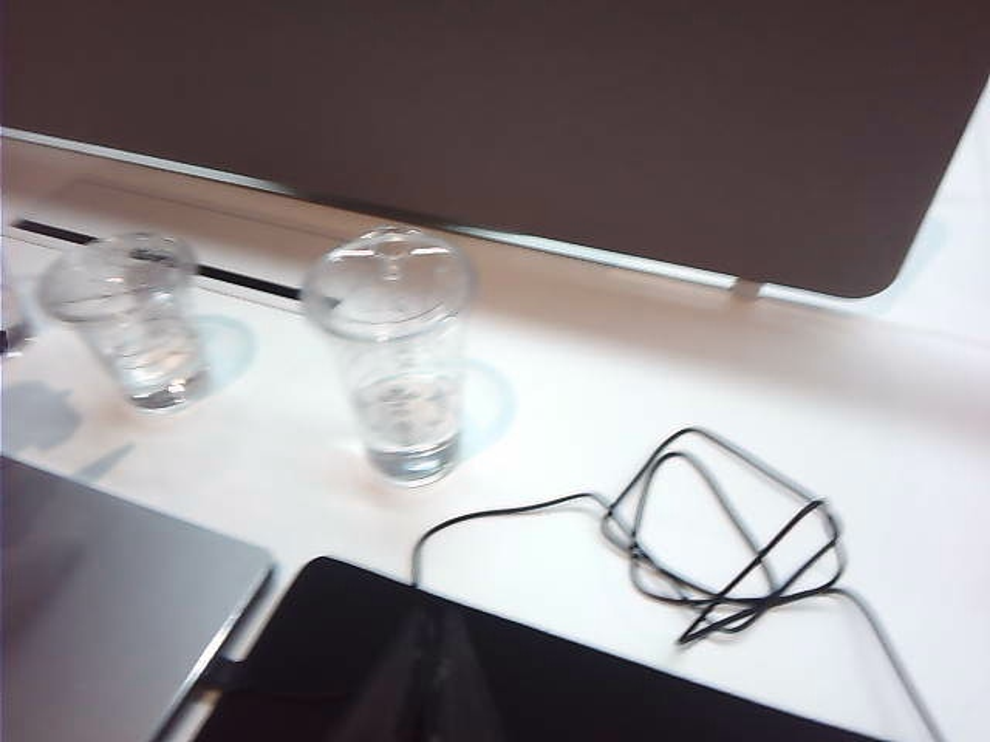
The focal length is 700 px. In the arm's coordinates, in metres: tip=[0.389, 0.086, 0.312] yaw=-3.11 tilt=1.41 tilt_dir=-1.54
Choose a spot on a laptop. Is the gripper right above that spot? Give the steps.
Laptop: at (109, 588)
Going straight down, the gripper lands: below the picture
Offset right in the picture ≈ -0.213 m
Offset up in the picture ≈ 0.163 m
Picture right, in the arm's axes = (cos(yaw), sin(yaw)) = (cos(-3.11), sin(-3.11)) = (-1.000, -0.032)
Picture up, in the arm's axes = (-sin(yaw), cos(yaw)) = (0.032, -1.000)
Move = offset right × picture right + offset up × picture up = -0.213 × (-1.000, -0.032) + 0.163 × (0.032, -1.000) = (0.218, -0.156) m
Target = tip + move = (0.389, 0.086) + (0.218, -0.156) = (0.607, -0.070) m
Length of the move = √(0.218² + (-0.156)²) = 0.268 m
Lined up (within 0.02 m)? 0.268 ≥ 0.02, so no
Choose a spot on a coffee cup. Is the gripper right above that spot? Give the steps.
Coffee cup: at (132, 317)
Going straight down, the gripper lands: below the picture
Offset right in the picture ≈ -0.232 m
Offset up in the picture ≈ 0.306 m
Picture right, in the arm's axes = (cos(yaw), sin(yaw)) = (cos(-3.11), sin(-3.11)) = (-1.000, -0.032)
Picture up, in the arm's axes = (-sin(yaw), cos(yaw)) = (0.032, -1.000)
Move = offset right × picture right + offset up × picture up = -0.232 × (-1.000, -0.032) + 0.306 × (0.032, -1.000) = (0.242, -0.299) m
Target = tip + move = (0.389, 0.086) + (0.242, -0.299) = (0.631, -0.213) m
Length of the move = √(0.242² + (-0.299)²) = 0.385 m
Lined up (within 0.02 m)? 0.385 ≥ 0.02, so no
